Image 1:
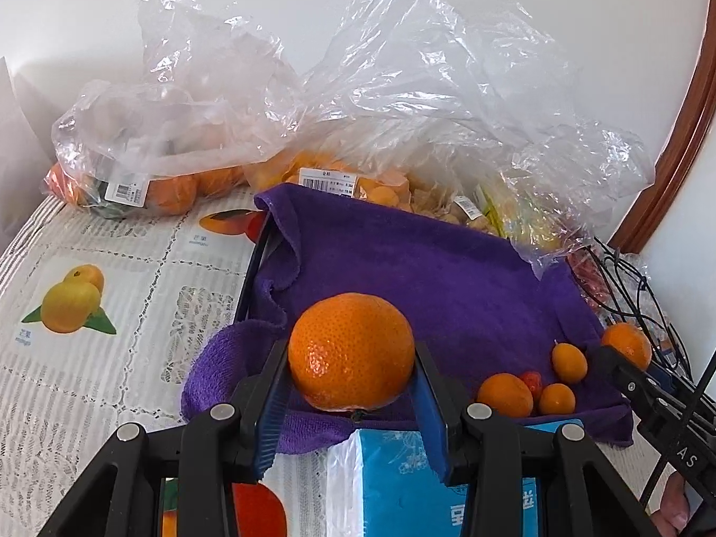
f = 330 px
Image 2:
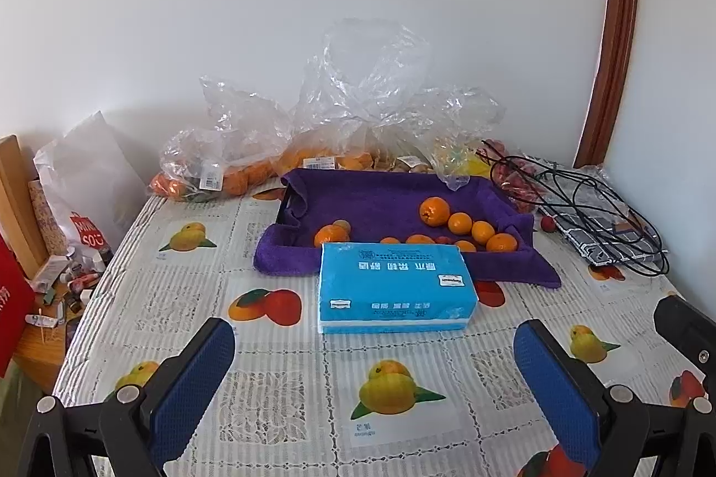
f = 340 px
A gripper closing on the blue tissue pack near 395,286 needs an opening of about 9.1 cm.
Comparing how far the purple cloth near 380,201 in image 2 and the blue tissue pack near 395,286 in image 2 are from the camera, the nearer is the blue tissue pack.
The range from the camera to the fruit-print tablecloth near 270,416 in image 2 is 24.8 cm.
